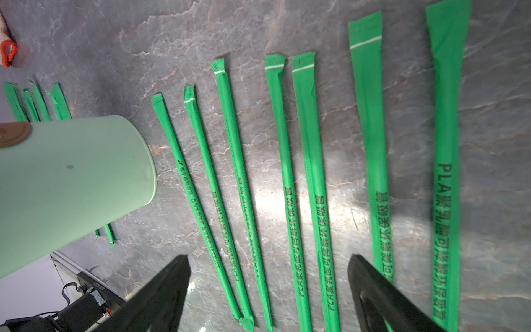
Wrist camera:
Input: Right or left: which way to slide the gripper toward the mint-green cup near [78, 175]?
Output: left
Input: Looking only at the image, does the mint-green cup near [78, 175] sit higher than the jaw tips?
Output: yes
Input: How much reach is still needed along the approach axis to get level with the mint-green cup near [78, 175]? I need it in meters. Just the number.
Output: 0.065
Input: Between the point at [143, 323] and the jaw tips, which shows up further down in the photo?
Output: the point at [143, 323]
